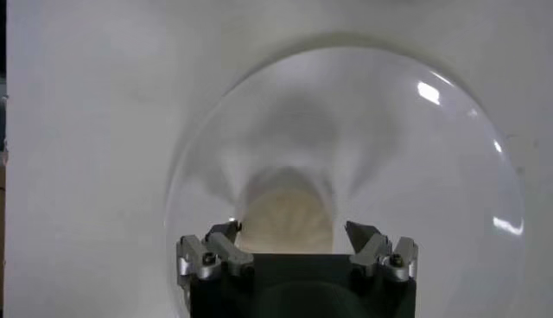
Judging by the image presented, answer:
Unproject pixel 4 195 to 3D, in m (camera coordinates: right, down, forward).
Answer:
(-0.230, 0.030, 0.235)

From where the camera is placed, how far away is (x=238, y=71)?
24.8 centimetres

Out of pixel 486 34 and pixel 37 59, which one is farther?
pixel 486 34

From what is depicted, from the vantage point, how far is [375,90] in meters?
0.239

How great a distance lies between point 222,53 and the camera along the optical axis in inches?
9.70

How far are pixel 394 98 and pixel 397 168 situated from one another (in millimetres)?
62

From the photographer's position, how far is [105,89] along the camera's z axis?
239mm

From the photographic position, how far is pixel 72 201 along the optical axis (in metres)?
0.238

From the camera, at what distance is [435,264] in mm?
263

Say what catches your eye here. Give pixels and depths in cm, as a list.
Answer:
- plate [431,155]: 25.3 cm

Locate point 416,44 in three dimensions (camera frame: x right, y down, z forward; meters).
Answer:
(0.126, -0.107, 0.259)

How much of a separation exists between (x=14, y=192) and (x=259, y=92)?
8.70 inches

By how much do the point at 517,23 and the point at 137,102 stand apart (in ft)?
1.181

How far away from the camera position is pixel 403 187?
258 millimetres

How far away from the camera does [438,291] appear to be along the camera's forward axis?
26.3cm

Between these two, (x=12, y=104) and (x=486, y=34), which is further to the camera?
(x=486, y=34)

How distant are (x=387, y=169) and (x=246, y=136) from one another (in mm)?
129
